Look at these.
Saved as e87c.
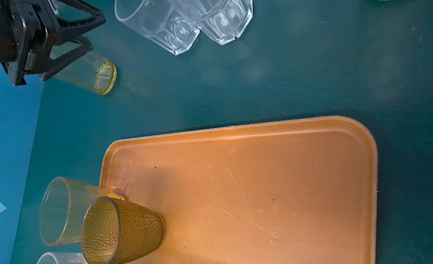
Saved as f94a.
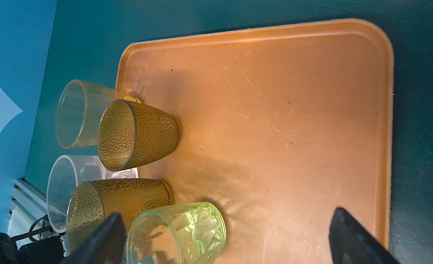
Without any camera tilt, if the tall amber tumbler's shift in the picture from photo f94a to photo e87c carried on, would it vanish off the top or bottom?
Bottom
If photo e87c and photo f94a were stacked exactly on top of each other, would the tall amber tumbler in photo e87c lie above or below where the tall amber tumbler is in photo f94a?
Below
